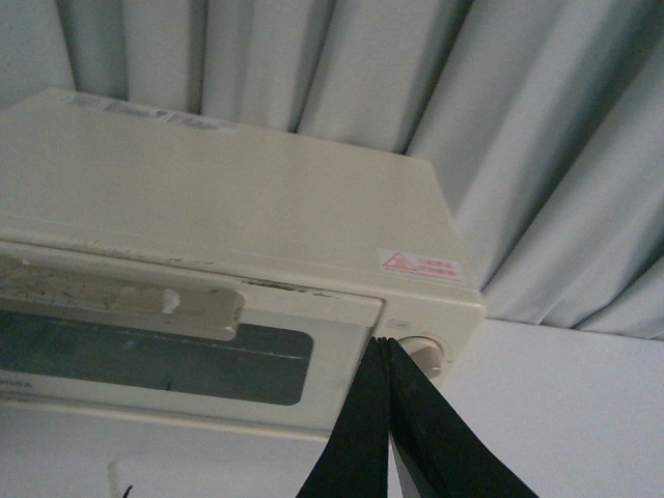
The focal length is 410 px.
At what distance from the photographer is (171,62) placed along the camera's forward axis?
0.347 metres

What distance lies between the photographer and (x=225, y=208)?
270mm

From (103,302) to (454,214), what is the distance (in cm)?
33.7

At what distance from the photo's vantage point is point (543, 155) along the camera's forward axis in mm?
406

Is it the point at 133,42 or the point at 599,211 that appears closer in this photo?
the point at 133,42

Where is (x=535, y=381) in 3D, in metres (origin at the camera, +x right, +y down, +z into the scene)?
(0.241, 0.151, 0.487)

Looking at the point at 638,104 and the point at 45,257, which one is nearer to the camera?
the point at 45,257

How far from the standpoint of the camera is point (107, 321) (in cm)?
21.4

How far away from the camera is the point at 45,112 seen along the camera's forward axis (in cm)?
32.4

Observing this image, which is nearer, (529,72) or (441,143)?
(529,72)

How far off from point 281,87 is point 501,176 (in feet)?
0.752

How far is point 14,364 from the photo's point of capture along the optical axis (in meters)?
0.291

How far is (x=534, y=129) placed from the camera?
381 mm

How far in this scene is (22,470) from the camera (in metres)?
0.309

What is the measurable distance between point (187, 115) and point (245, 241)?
0.188m

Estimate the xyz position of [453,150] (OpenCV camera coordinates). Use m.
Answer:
(0.114, -0.097, 0.387)

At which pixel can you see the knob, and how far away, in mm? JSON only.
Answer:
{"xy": [424, 354], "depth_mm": 260}

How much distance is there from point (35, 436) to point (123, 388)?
3.87 inches
